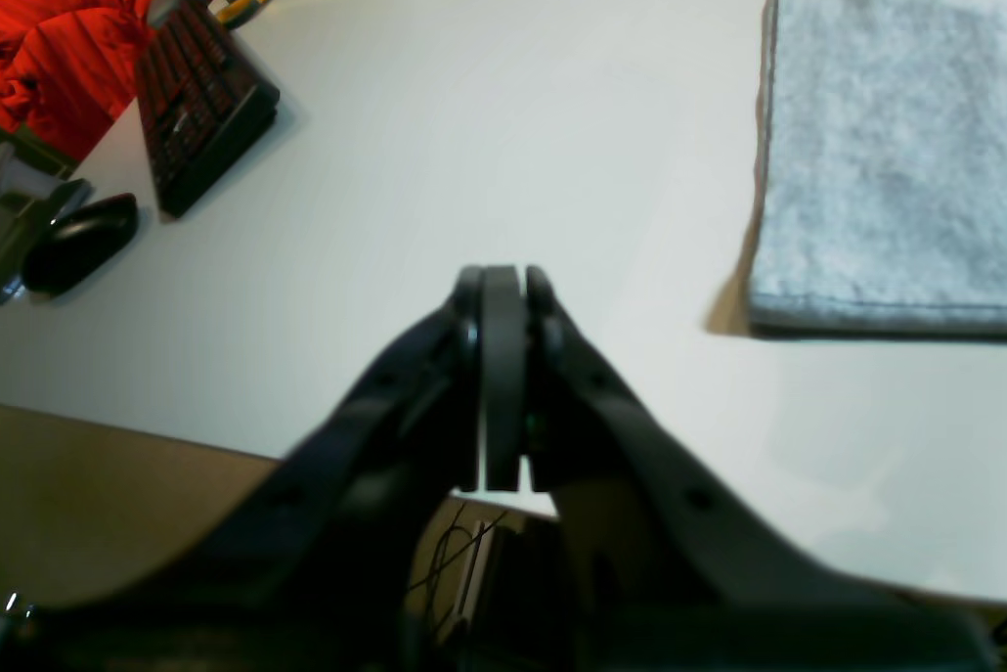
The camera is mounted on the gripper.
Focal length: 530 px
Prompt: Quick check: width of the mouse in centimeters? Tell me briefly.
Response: It's about 4.9 cm across.

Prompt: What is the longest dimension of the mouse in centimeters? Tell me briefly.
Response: About 10.9 cm.

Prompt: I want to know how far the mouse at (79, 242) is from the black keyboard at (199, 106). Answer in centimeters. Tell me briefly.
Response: Best guess: 14.0 cm.

